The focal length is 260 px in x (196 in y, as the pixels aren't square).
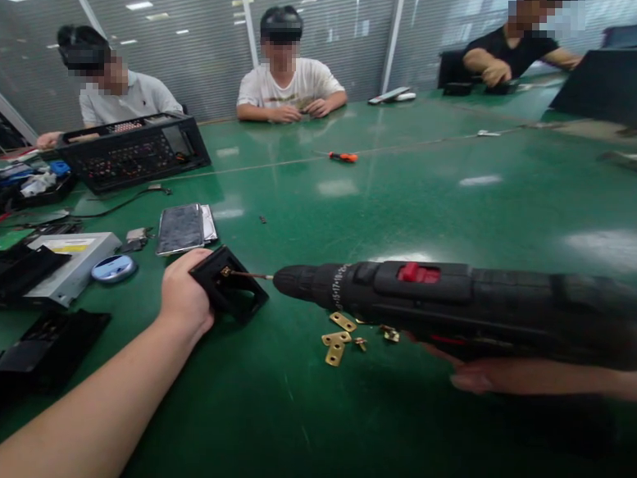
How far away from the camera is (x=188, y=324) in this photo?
0.225 metres

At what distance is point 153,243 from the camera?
0.414m

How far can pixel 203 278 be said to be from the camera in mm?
245

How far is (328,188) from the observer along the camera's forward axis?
0.579 metres

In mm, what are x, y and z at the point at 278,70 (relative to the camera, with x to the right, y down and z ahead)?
(-196, -1107, 1222)

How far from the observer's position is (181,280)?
228 mm

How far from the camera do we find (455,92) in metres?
1.271

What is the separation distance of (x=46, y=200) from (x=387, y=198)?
88.2 cm

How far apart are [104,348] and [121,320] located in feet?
0.147

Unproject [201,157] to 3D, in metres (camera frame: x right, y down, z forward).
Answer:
(-0.359, -0.337, 0.730)

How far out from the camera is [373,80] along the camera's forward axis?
2537mm

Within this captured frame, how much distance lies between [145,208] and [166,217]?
0.199m

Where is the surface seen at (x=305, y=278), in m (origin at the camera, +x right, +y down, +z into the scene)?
(-0.010, 0.039, 0.196)

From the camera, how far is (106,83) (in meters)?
0.964

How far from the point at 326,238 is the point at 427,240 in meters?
0.144

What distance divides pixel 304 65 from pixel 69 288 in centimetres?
161.7

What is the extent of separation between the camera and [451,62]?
164.2 centimetres

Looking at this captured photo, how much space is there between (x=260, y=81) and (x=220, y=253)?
1502 mm
